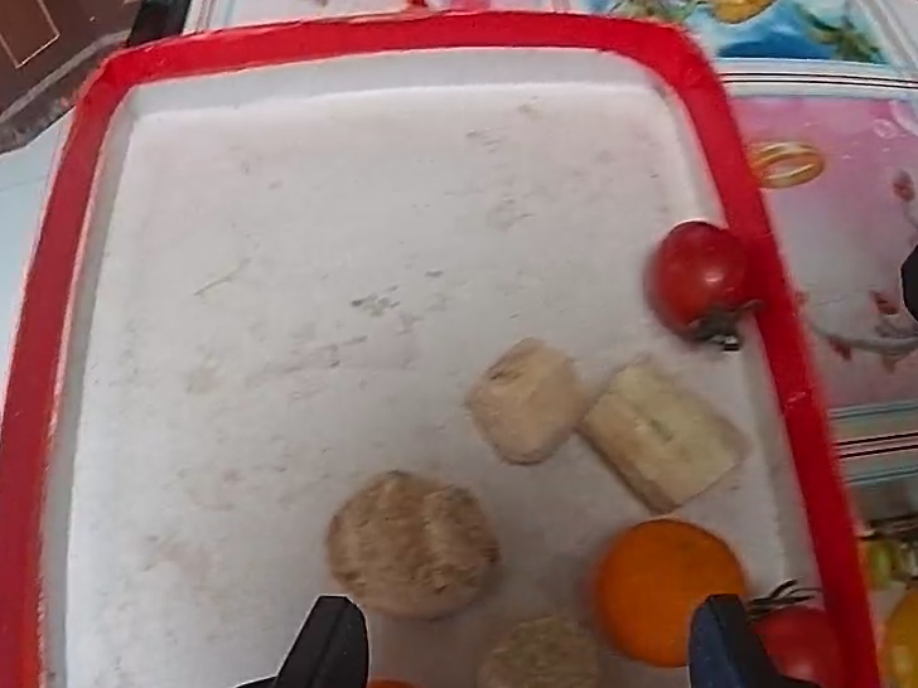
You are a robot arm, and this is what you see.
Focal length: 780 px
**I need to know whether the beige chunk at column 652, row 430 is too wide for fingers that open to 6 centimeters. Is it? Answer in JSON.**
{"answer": false}

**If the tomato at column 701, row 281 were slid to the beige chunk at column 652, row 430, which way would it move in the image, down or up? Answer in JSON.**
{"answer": "down"}

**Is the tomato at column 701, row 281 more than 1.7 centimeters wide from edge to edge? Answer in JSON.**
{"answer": true}

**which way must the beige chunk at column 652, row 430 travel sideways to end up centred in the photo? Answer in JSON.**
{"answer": "left"}

